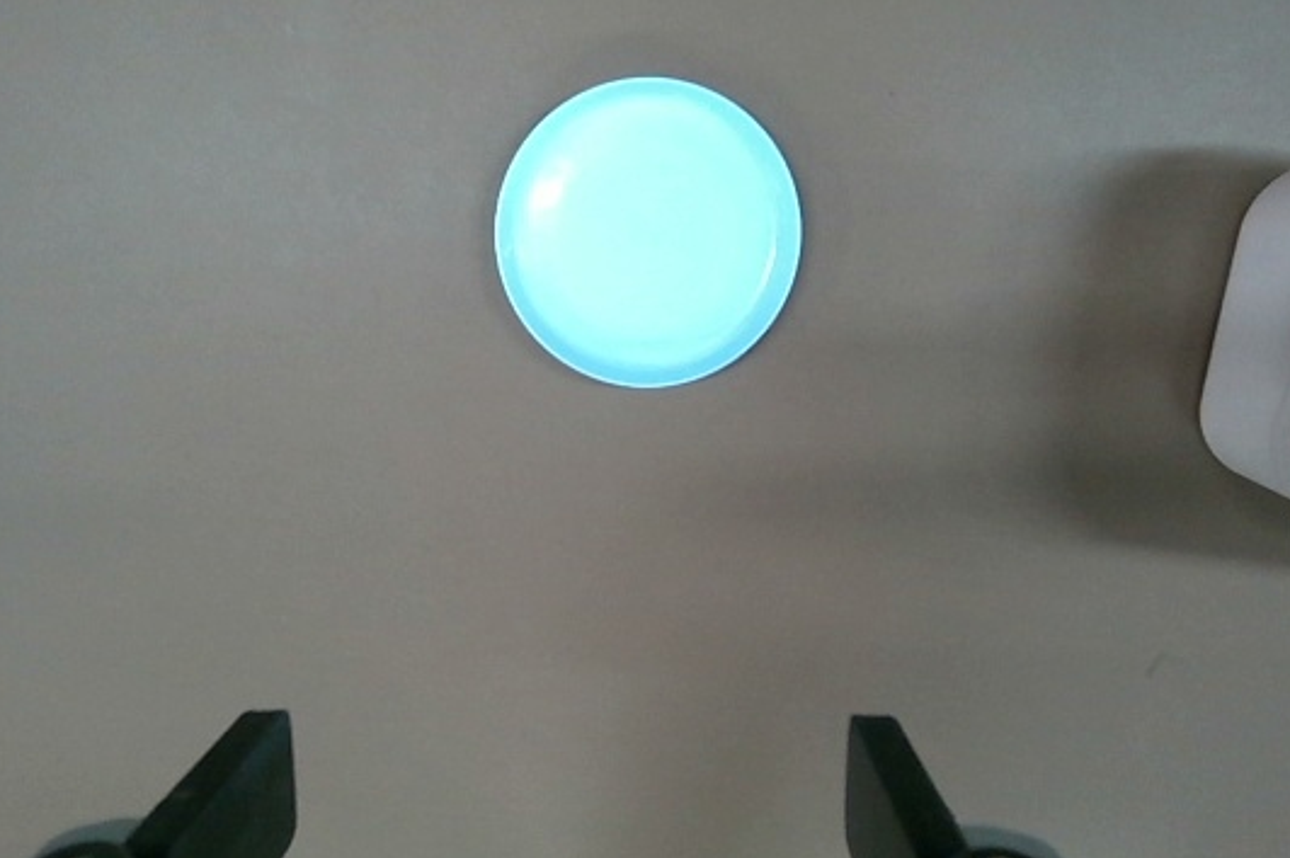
the blue plate span across: 18.6 centimetres.
